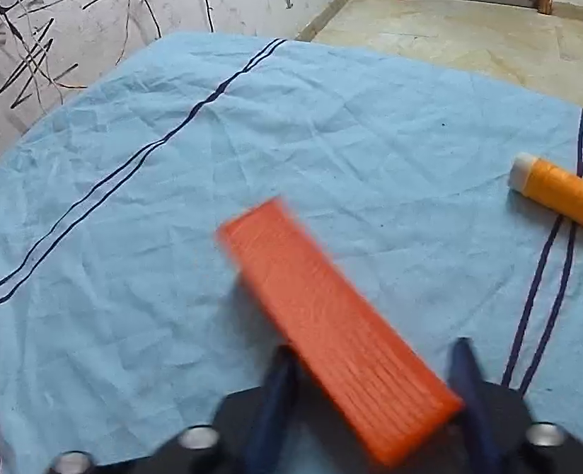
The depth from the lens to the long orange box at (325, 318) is 4 inches.
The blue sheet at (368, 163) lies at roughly 7 inches from the camera.
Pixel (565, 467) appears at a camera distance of 2 inches.
